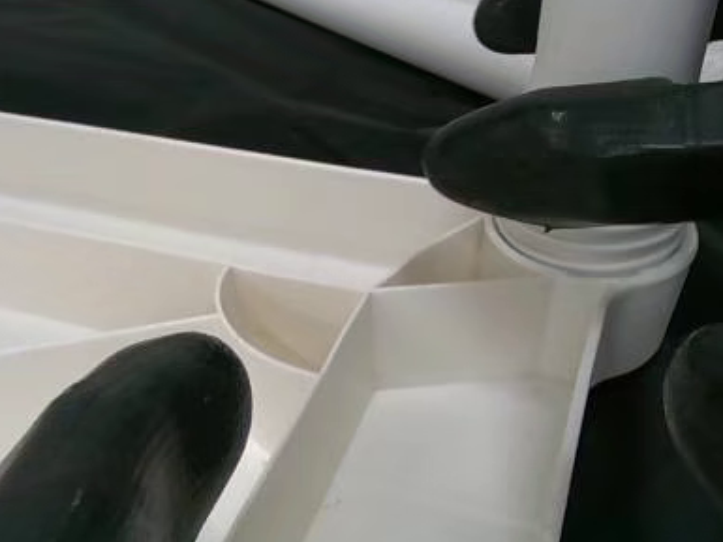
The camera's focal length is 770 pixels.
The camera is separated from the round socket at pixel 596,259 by 181 mm.
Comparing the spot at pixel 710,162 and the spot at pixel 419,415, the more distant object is the spot at pixel 419,415.
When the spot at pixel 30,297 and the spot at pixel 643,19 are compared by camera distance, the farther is the spot at pixel 30,297.
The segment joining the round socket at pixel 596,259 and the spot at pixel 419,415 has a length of 58 mm.
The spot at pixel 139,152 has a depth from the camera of 235 mm.
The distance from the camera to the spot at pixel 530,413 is 188 mm.
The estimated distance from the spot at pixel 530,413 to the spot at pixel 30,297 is 152 mm.
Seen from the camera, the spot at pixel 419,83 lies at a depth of 370 mm.
